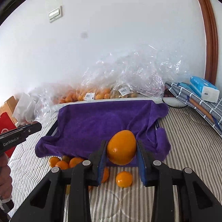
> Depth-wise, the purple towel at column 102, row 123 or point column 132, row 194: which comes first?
point column 132, row 194
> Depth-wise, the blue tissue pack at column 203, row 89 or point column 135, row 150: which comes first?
point column 135, row 150
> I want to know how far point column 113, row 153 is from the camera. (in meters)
0.098
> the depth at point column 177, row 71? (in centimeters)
23.3
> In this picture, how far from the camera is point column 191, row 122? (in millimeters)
260
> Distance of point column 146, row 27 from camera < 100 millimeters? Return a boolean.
false
